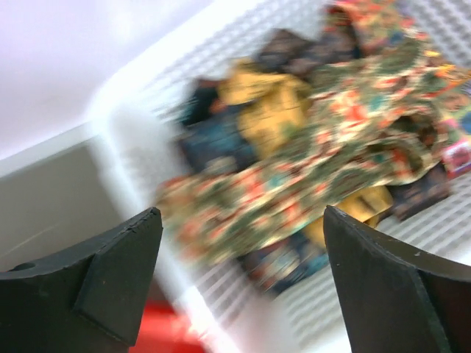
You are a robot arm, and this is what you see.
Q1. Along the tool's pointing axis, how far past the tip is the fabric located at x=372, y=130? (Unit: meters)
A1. 0.10 m

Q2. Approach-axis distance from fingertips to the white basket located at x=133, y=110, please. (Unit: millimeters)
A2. 123 mm

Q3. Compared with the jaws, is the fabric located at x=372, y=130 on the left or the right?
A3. right

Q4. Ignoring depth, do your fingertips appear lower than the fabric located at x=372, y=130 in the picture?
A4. yes

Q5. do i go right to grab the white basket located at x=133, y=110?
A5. no

